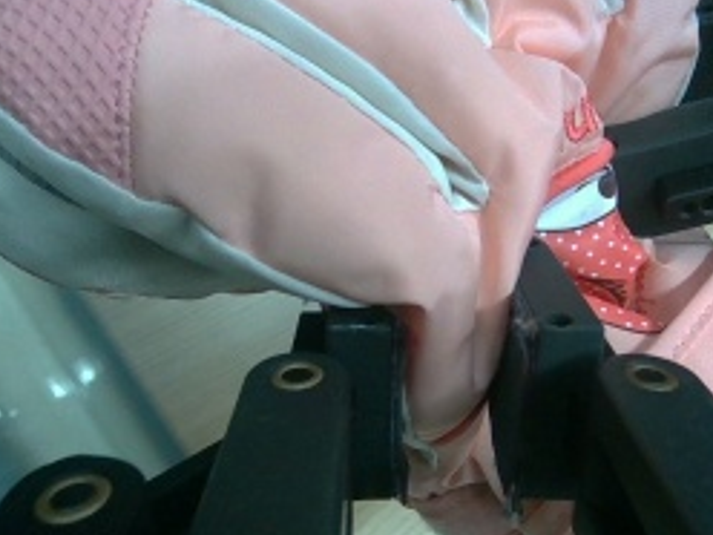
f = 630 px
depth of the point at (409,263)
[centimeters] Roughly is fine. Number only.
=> 8
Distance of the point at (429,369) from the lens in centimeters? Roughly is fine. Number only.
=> 9
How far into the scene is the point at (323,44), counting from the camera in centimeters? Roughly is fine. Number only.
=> 7
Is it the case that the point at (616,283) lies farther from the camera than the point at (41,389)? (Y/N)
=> N
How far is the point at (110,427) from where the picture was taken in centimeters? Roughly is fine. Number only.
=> 25
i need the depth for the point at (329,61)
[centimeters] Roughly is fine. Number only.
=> 7
